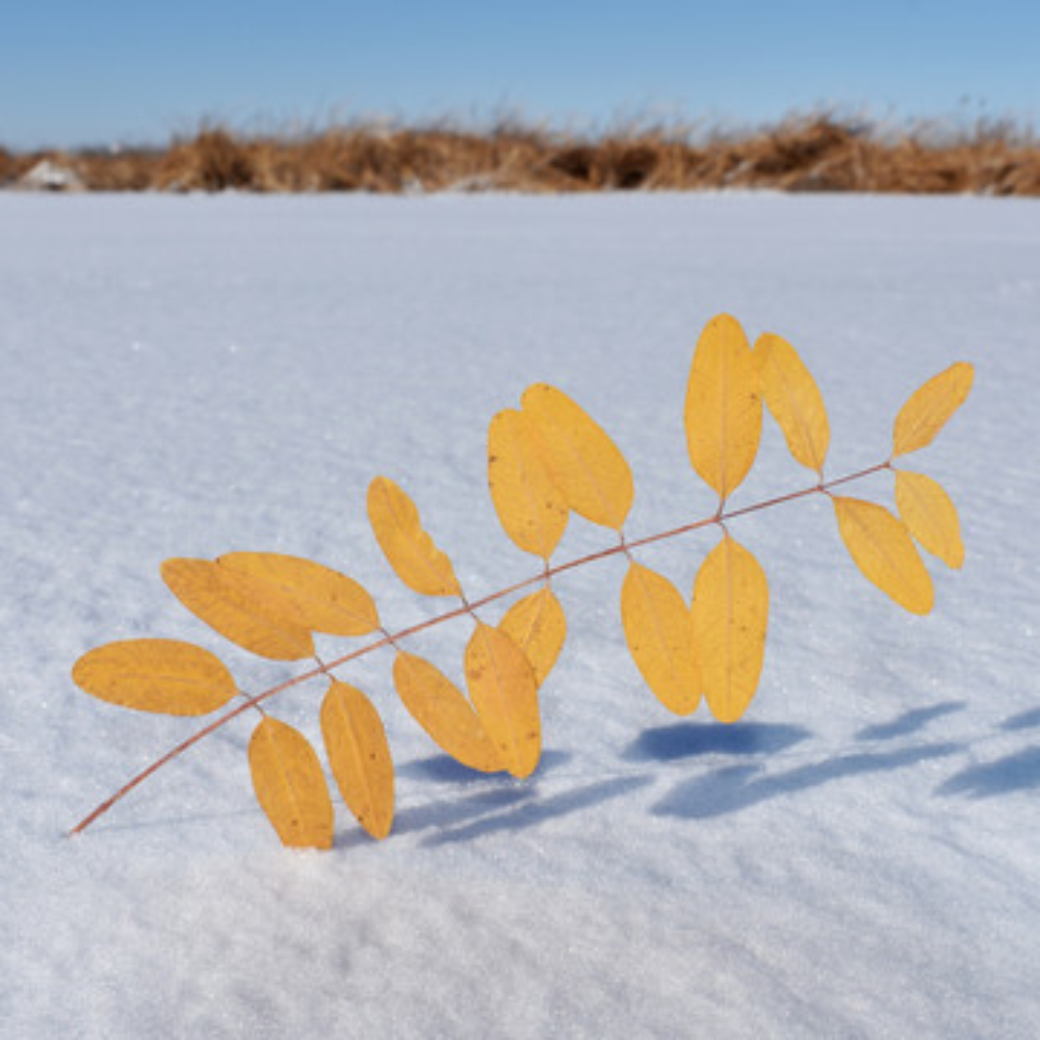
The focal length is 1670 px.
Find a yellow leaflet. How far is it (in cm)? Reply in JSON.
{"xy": [723, 405], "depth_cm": 38.0}
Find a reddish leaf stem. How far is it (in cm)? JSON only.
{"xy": [449, 616], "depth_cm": 36.6}
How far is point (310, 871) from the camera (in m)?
0.39
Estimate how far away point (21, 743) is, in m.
0.44
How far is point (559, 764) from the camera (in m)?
0.45
